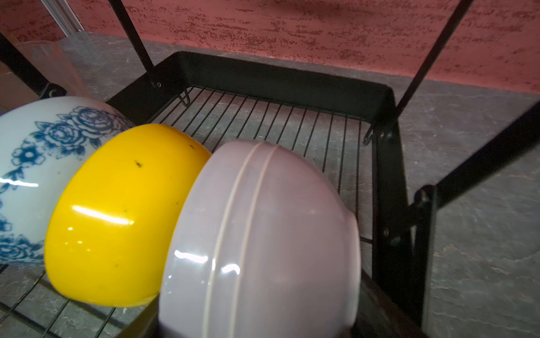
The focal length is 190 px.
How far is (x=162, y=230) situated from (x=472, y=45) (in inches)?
19.43

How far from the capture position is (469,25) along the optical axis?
0.968 feet

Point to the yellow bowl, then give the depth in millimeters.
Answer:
(122, 210), 82 millimeters

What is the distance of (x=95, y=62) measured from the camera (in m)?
0.402

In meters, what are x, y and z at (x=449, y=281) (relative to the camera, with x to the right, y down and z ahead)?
(0.155, 0.093, 0.160)

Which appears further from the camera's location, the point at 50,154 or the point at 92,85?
the point at 92,85

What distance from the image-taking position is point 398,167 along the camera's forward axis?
0.493 feet

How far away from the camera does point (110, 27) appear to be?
506 mm

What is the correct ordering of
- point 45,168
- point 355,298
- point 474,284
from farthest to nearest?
point 474,284 > point 45,168 > point 355,298

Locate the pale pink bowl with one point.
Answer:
(263, 234)

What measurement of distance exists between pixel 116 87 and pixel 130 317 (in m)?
0.352

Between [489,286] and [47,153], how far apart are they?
0.324 m

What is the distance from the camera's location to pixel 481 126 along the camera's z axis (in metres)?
0.267

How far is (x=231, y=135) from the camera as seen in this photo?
0.860 feet

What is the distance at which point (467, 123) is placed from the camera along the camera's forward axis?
0.271m

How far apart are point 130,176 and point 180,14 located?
476 millimetres

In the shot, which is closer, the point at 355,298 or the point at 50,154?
the point at 355,298

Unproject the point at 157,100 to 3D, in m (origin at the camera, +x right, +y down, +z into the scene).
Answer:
(-0.140, -0.076, 0.243)

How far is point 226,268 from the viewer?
57mm
